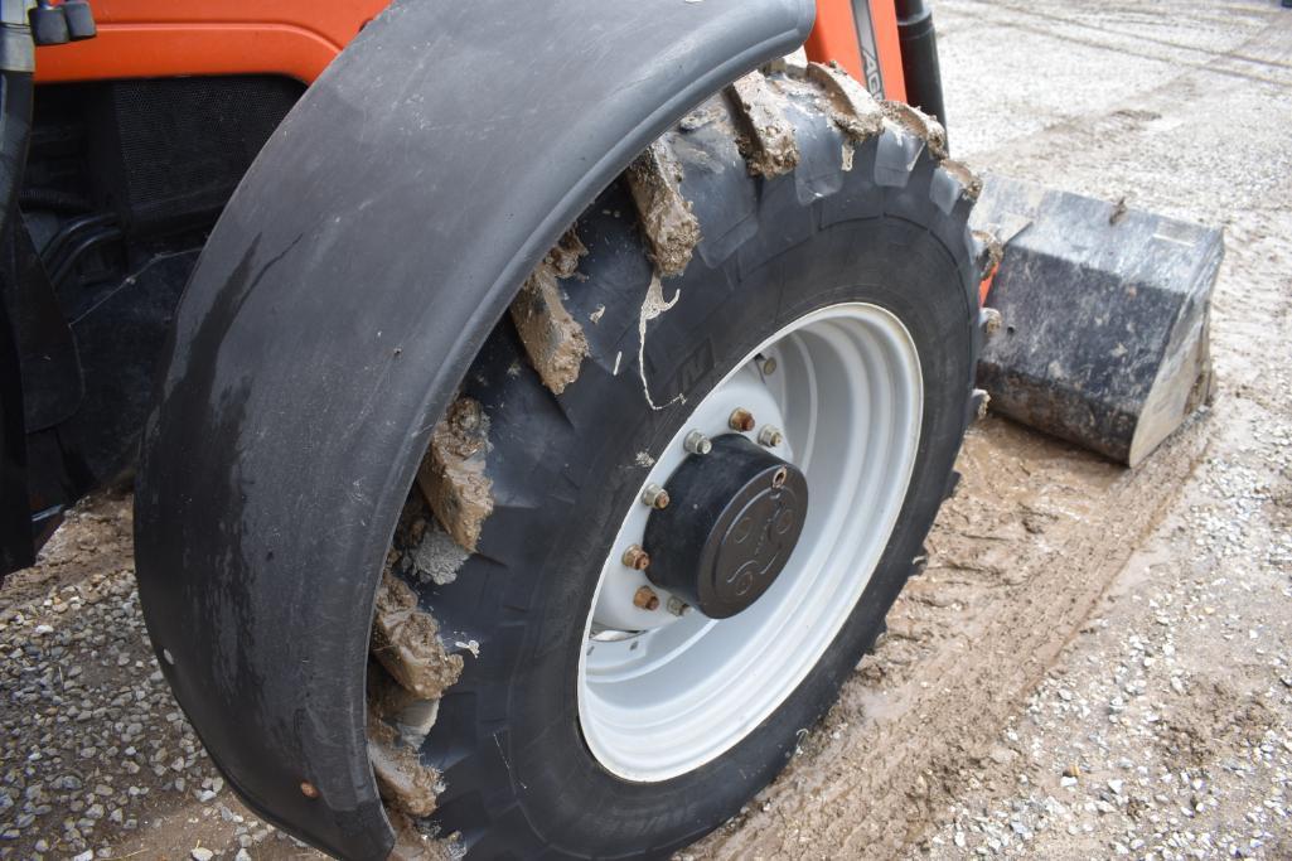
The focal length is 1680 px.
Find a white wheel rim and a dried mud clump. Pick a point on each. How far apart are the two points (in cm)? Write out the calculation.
White wheel rim: pixel (837, 551), depth ≈ 260.3 cm
Dried mud clump: pixel (552, 317), depth ≈ 184.0 cm
Gap in the image plane ≈ 50.8 cm
Depth gap = 260.3 - 184.0 = 76.3 cm
Straight-line distance = √(gap in the image plane² + depth gap²) = √(50.8² + 76.3²) = 91.7 cm
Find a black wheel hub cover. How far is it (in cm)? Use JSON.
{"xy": [726, 526], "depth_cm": 222.4}
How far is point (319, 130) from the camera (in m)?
1.865
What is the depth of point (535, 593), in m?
1.924
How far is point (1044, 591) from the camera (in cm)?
309.9
